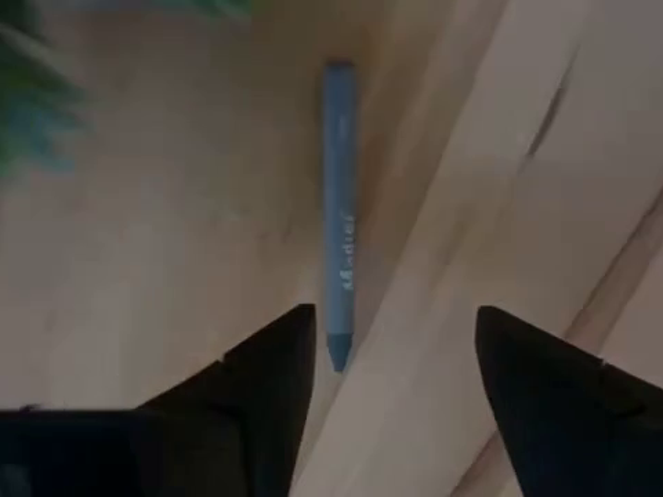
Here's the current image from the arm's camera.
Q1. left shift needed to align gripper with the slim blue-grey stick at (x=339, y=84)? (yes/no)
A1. Yes.

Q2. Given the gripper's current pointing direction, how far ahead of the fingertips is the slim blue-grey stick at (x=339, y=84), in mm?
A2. Around 26 mm to go.

